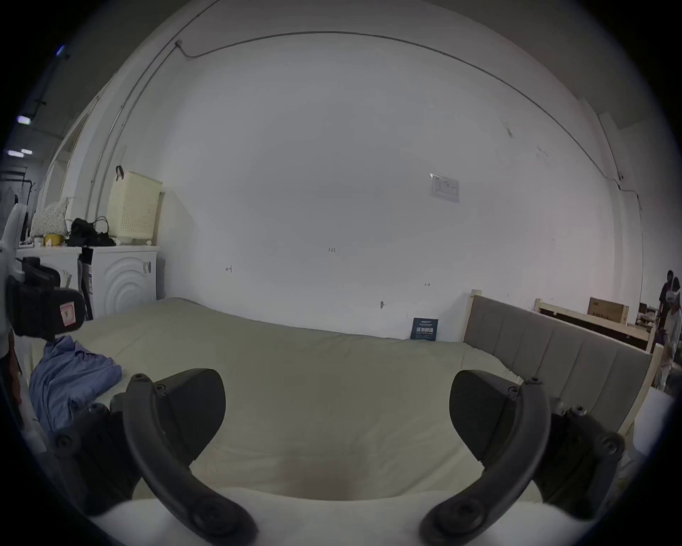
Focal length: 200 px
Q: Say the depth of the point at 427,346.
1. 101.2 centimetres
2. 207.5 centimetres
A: 1.
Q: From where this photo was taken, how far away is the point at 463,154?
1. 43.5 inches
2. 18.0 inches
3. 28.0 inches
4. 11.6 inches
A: 1.
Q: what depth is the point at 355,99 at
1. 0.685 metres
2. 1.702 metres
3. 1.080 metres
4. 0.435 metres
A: 3.
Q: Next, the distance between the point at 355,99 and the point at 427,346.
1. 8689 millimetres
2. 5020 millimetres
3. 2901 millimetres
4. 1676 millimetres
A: 4.
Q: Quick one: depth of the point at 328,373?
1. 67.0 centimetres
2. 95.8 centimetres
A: 1.
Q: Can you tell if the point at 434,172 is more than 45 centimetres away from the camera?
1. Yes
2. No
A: 1.
